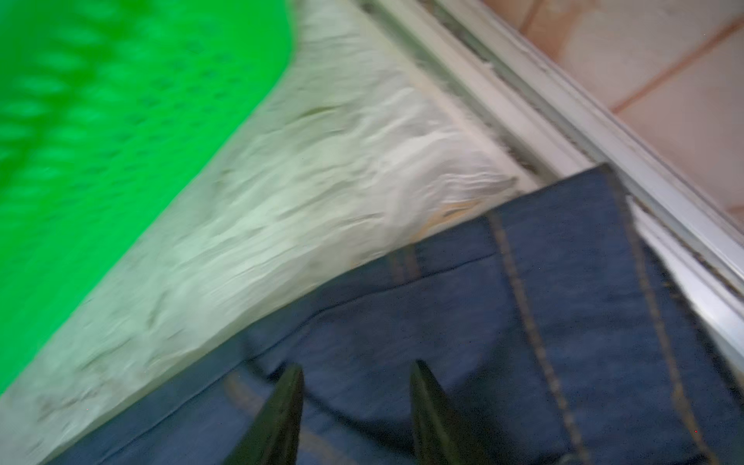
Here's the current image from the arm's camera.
For alignment with the green basket near (x=133, y=83), what lateral step should the arm take (m)? A rough figure will do.
0.06 to the left
In camera terms, does the TCP go up or down to point at the green basket near (x=133, y=83)?
up
Please estimate how far the green basket near (x=133, y=83) lies ahead of the gripper tips along its pointing axis. Answer in m. A rough figure will do. Digits only.
0.02
